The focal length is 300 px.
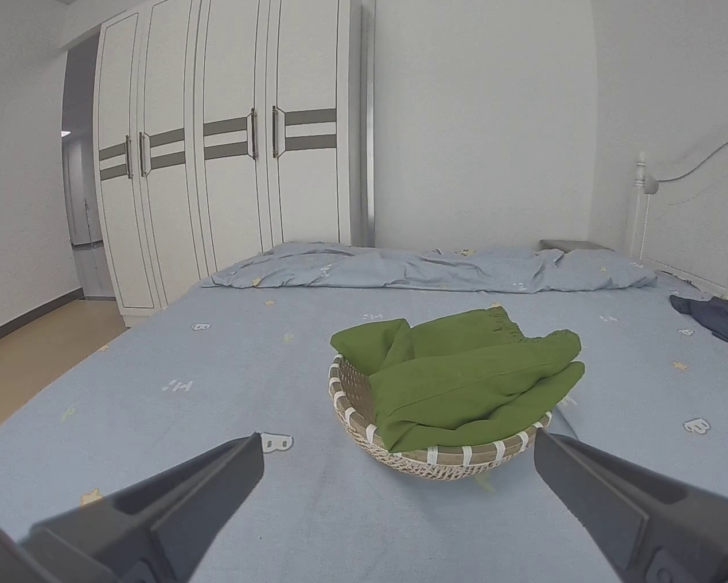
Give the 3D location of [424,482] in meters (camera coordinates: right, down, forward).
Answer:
(0.060, 0.202, 0.277)

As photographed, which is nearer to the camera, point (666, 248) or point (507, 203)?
point (666, 248)

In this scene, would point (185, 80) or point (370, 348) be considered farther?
point (185, 80)

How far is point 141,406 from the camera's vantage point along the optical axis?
0.396m

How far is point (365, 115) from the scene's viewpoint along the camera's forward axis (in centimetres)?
165.3

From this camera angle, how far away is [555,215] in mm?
1722

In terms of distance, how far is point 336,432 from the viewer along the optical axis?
0.359 metres

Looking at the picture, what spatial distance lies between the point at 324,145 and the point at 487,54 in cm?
125.7

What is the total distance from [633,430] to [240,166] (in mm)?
1640

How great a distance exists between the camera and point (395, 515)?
0.797ft

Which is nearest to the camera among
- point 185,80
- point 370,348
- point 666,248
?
point 370,348

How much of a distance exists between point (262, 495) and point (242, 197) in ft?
4.587

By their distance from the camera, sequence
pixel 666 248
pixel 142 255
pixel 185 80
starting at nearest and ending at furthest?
pixel 666 248 < pixel 185 80 < pixel 142 255

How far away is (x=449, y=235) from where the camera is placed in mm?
1852

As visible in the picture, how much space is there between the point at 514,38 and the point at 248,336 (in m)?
2.221

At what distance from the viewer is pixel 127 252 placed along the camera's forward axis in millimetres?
1554

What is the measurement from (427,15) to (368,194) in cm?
124.0

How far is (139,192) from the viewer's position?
1.425 m

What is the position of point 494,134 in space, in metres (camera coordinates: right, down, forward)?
(0.799, -0.995, 1.622)

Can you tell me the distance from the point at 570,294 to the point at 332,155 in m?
1.129

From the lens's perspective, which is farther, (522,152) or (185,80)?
(522,152)

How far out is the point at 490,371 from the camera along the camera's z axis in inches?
10.34

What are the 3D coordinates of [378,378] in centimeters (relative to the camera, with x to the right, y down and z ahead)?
(1.3, 8.5, 28.2)
